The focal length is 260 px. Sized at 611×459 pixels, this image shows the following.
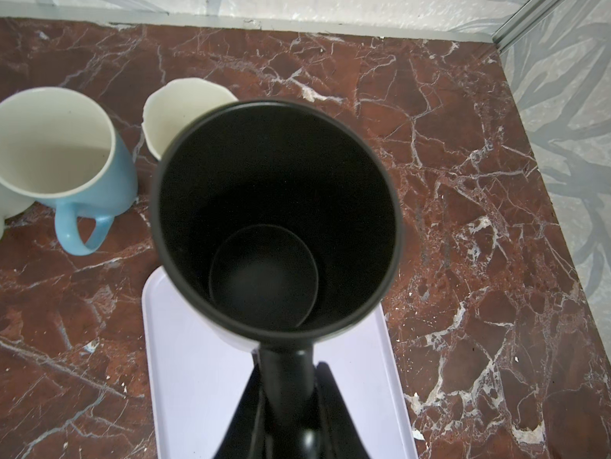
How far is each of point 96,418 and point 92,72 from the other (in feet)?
1.162

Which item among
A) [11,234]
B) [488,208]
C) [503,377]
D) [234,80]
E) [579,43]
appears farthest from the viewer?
[579,43]

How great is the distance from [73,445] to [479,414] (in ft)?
1.564

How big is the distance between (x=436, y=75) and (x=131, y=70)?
1.594 feet

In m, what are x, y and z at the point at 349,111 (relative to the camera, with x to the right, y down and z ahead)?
(0.067, -0.169, 0.406)

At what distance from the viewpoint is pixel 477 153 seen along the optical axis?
47.4 cm

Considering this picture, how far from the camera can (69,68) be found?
293 millimetres

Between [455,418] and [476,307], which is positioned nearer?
[455,418]

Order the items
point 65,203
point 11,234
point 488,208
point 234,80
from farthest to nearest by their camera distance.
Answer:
point 488,208
point 234,80
point 11,234
point 65,203

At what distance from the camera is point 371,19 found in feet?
1.554

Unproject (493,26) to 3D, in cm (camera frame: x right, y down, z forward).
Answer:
(39.4, -39.8, 56.9)

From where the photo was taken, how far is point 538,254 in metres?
0.470

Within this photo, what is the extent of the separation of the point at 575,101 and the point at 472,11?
0.250 metres

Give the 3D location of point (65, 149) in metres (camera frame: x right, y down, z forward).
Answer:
(-0.224, -0.070, 0.233)

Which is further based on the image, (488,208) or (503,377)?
(488,208)

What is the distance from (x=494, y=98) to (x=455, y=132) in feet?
0.451

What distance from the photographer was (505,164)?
0.490m

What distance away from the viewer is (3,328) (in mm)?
232

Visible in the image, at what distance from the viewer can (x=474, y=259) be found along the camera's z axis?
0.423m

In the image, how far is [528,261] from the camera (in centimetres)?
45.9

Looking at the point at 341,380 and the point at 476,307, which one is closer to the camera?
the point at 341,380

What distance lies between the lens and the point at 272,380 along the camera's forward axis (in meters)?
0.073

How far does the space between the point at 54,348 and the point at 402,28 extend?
26.46 inches
